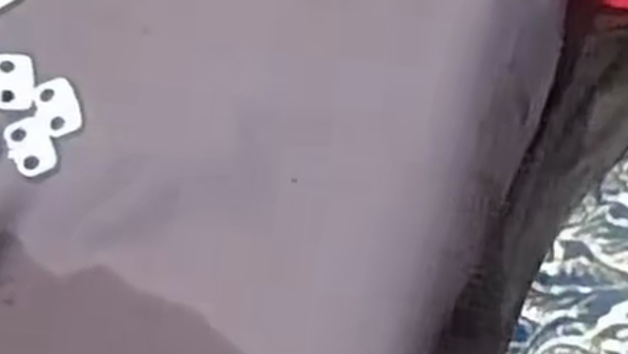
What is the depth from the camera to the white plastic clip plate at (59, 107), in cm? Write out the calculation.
Edge pixels: (57, 77), (57, 138)
Actual span across the view ≈ 1.9 cm
Span in pixels = 138 − 77 = 61 px
Focal length ≈ 910 px
Distance from the camera = focal length × actual span / span in pixels = 910 × 1.9 / 61 = 28.3 cm
